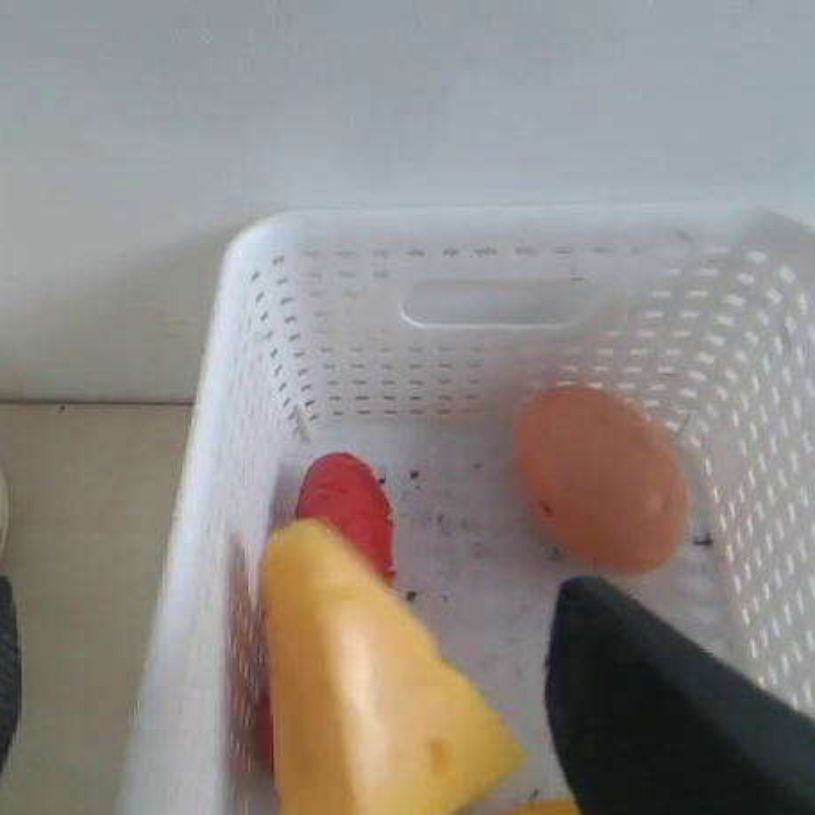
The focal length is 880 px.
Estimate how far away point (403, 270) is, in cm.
23.9
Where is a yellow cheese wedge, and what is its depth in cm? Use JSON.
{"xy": [374, 697], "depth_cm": 18.2}
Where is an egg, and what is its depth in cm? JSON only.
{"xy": [599, 478], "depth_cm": 23.9}
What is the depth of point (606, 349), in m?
0.25
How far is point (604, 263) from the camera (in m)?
0.23
